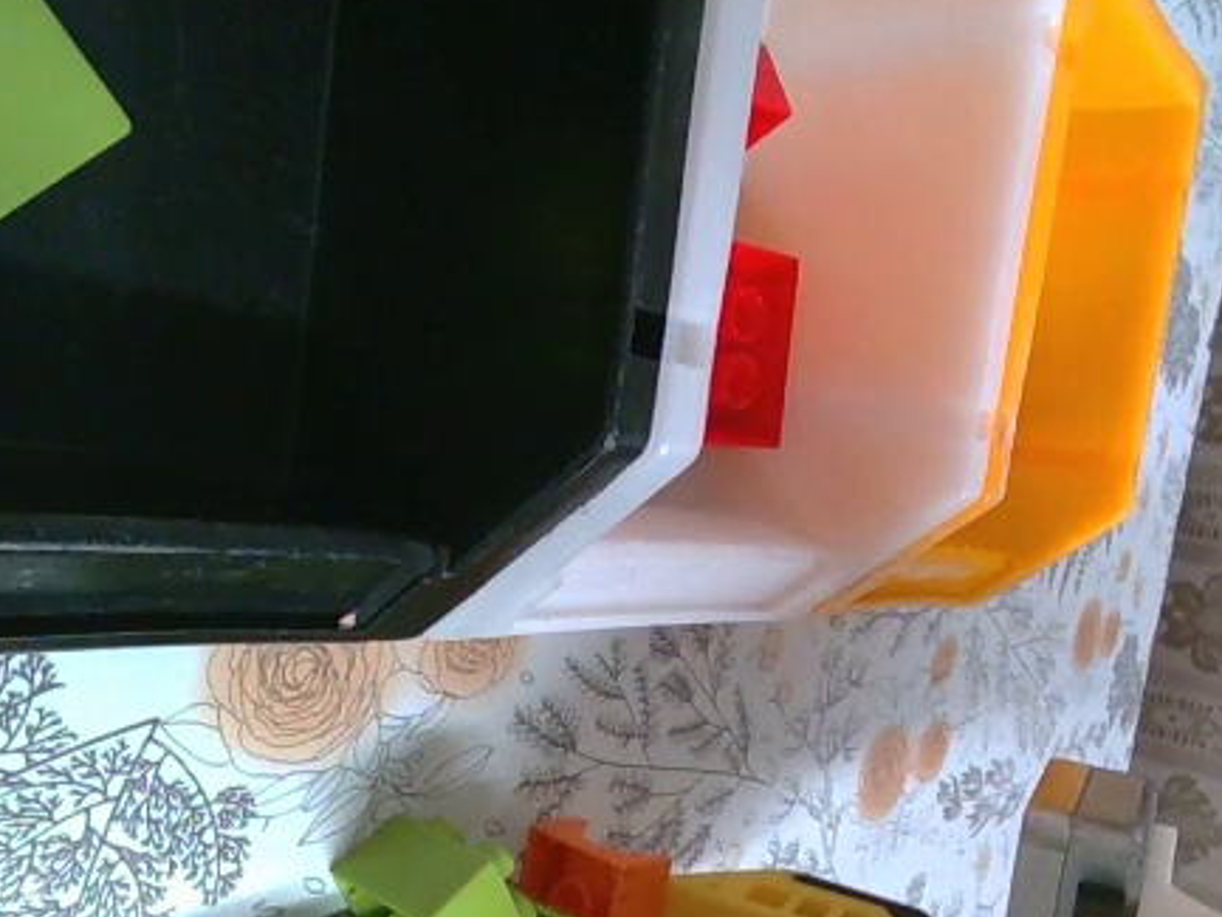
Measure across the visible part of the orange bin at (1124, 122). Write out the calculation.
Real size: about 18.2 cm
Opposite edges: (962, 603), (1173, 34)
Size in the image = sqrt((1173 - 962)^2 + (603 - 34)^2) = 607 px
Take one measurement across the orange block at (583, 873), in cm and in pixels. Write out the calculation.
Real size: about 3.6 cm
Opposite edges: (526, 849), (663, 908)
Size in the image = sqrt((663 - 526)^2 + (908 - 849)^2) = 149 px
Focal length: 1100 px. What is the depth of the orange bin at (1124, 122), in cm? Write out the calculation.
Distance from the camera = focal length * real size / size in the image = 1100 * 18.2 / 607 = 33.0 cm
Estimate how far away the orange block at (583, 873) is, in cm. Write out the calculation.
Distance from the camera = focal length * real size / size in the image = 1100 * 3.6 / 149 = 26.6 cm
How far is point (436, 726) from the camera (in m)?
0.243
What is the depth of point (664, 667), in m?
0.305
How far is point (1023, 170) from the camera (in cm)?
25.1
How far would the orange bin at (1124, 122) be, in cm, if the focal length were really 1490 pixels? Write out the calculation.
Distance from the camera = focal length * real size / size in the image = 1490 * 18.2 / 607 = 44.7 cm
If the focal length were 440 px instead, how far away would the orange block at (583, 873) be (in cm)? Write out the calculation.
Distance from the camera = focal length * real size / size in the image = 440 * 3.6 / 149 = 10.6 cm
